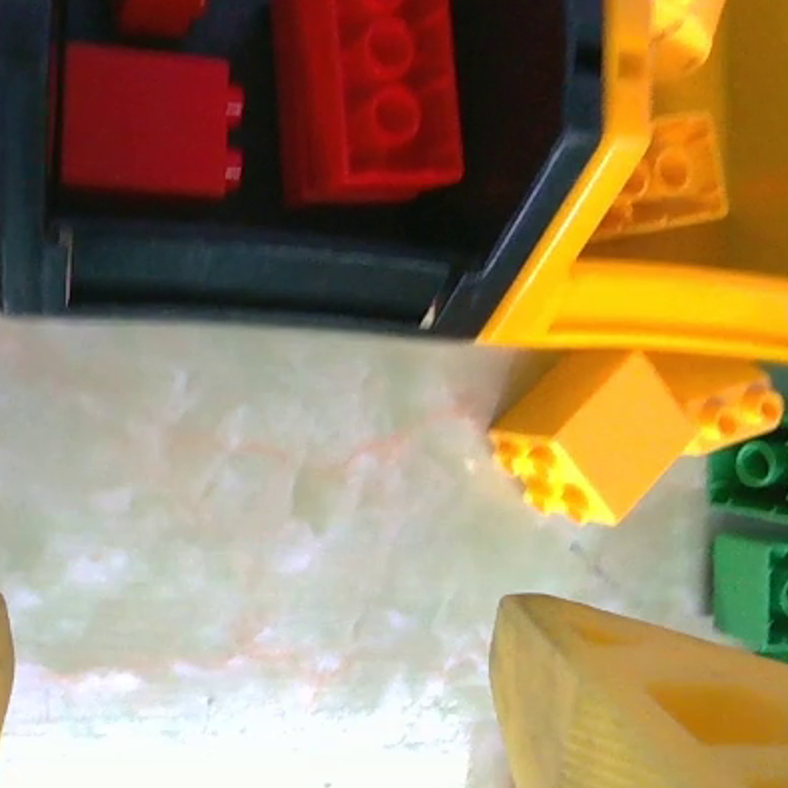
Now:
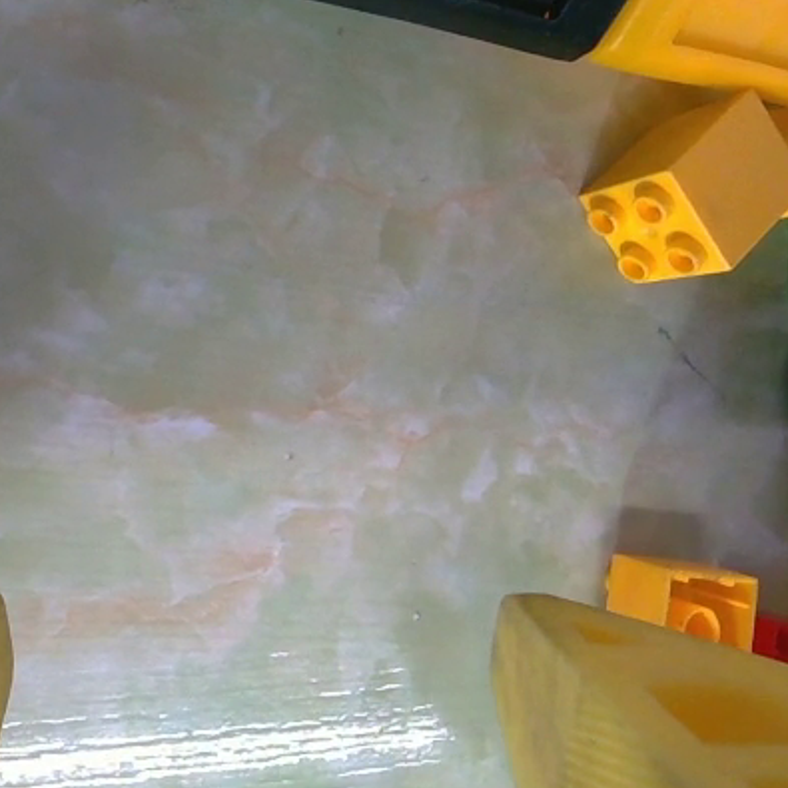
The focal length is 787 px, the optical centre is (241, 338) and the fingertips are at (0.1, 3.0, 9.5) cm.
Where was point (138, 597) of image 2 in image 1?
out of view
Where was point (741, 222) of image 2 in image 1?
[630, 472]
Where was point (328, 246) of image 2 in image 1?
[242, 508]
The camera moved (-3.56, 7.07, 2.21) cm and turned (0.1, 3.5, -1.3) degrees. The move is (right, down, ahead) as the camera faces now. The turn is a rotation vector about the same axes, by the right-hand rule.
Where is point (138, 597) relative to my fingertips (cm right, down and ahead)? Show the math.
In image 1: out of view, so can't triangulate
Depth by eye ≈ 17.8 cm
Right of the camera = (x - centre x) × depth / focal length = (138 - 241) × 17.8 / 787 = -2.3 cm
Down from the camera = (y - centre y) × depth / focal length = (597 - 338) × 17.8 / 787 = 5.9 cm
From the fingertips = (right, down, depth) - fingertips = (-2.3, 5.9, 17.8) - (0.1, 3.0, 9.5) = (-2.4, 2.9, 8.3) cm
Between the fingers? no
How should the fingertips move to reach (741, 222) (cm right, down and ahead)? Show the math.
In image 1: (630, 472)
Lens distortion: small
Without the rotation = (630, 472) rotated by (-0.1, -3.5, 1.3) degrees = (569, 478)
Parallax in y = 478 - 222 = 256 px
Pixels from centre = 478 - 338 = 140 px
Depth = (focal length × move down - pixels from centre × move ahead) / parallax = (787 × 7.07 - 140 × 2.21) / 256 = (5564.09 - 309.4) / 256 = 5254.69 / 256 = 20.5 cm
Right of the camera ≈ 13.2 cm
Down from the camera ≈ -3.1 cm
From the fingertips = (right, down, depth) - fingertips = (13.2, -3.1, 20.5) - (0.1, 3.0, 9.5) = (13.1, -6.1, 11.0) cm
Between the fingers? no
